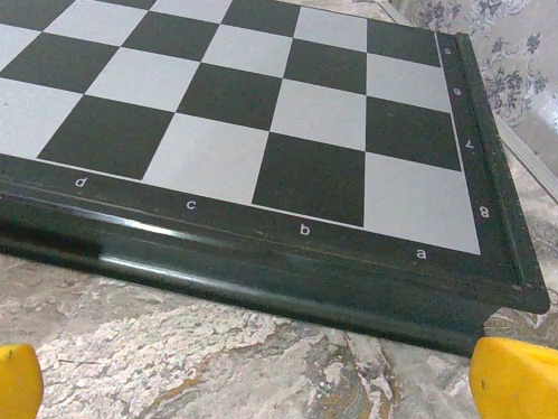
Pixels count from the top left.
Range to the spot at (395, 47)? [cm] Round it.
24 cm
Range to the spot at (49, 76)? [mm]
181 mm
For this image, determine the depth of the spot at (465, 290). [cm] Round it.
15 cm
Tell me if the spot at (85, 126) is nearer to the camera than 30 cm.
yes
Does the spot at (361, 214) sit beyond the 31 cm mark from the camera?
no
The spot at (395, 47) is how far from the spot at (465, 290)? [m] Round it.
0.15 m
